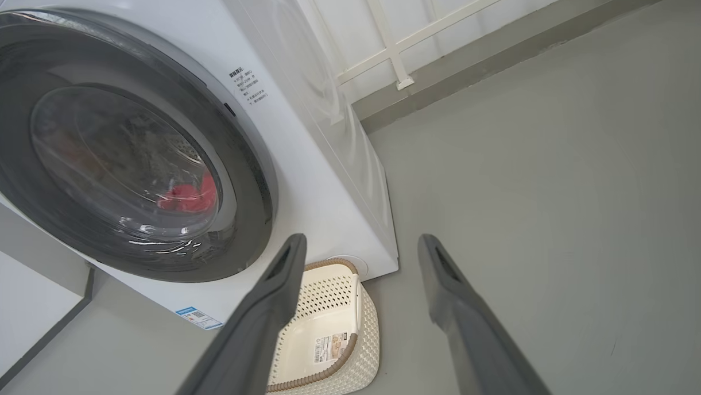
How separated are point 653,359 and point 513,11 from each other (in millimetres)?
1252

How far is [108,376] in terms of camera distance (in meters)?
0.90

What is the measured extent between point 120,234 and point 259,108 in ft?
1.32

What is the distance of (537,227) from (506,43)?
2.664 ft

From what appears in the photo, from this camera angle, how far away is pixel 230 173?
15.76 inches

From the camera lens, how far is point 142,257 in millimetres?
540

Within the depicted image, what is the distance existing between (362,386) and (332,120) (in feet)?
1.52

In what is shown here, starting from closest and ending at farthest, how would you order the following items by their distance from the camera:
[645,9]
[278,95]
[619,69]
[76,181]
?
[278,95], [76,181], [619,69], [645,9]

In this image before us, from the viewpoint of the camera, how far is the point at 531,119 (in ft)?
2.47

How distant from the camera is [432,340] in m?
0.49

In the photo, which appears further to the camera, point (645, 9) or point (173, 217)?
point (645, 9)

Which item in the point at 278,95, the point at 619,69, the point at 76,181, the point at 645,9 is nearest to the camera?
the point at 278,95

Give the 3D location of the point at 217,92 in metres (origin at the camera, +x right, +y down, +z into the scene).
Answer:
(-0.176, -0.139, 0.370)

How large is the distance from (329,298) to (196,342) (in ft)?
1.53

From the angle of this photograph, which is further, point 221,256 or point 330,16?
point 330,16

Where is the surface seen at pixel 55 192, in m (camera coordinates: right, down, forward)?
(-0.520, -0.009, 0.478)

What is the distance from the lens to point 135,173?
1.843 ft

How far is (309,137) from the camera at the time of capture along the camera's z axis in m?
0.41

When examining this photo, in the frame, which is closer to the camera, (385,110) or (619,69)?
(619,69)

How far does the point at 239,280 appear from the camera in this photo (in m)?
0.63

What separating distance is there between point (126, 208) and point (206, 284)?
0.23m

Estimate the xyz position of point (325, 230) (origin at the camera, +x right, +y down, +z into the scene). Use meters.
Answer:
(-0.047, 0.062, 0.530)

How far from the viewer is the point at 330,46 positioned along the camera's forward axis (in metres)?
1.12
